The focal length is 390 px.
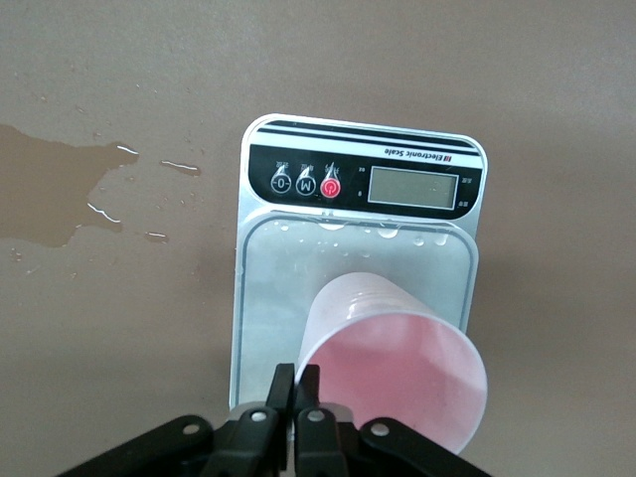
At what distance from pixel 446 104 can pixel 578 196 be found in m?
0.114

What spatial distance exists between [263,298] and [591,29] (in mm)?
262

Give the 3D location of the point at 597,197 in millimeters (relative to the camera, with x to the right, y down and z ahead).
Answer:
(191, -32, 263)

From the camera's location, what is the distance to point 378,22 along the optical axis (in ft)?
0.749

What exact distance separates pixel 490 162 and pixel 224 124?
0.566ft

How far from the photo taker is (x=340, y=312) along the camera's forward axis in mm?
159

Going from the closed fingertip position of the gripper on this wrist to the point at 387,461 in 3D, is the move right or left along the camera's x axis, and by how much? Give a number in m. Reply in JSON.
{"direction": "right", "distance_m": 0.028}

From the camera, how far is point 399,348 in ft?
0.716

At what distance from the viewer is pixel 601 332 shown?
287 mm

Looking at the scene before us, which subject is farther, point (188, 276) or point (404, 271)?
point (188, 276)

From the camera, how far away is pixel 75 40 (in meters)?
0.218

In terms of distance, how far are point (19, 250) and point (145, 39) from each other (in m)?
0.153

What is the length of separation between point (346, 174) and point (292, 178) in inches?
1.25

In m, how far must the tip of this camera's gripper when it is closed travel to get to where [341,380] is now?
0.052

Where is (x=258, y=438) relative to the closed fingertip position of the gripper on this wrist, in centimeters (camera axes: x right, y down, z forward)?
(-0.7, -0.8, -5.9)

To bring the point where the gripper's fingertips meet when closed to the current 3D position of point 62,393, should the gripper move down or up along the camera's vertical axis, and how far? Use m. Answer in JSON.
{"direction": "down", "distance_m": 0.041}

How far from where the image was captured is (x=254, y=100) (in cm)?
23.2

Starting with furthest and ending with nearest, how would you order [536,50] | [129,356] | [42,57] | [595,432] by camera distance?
[595,432] > [129,356] > [536,50] > [42,57]

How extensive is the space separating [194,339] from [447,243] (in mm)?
178

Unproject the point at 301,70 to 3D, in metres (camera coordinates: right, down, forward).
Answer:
(-0.012, -0.104, 0.231)

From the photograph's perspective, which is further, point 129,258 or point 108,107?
point 129,258

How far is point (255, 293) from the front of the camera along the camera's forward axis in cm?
22.6

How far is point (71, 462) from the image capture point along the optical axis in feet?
0.902

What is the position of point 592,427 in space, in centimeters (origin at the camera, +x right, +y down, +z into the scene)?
(21.7, 14.8, 30.6)

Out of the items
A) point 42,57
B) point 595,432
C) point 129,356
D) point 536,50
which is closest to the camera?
point 42,57

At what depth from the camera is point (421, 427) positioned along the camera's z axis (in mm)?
171

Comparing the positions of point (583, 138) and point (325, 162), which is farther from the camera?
point (583, 138)
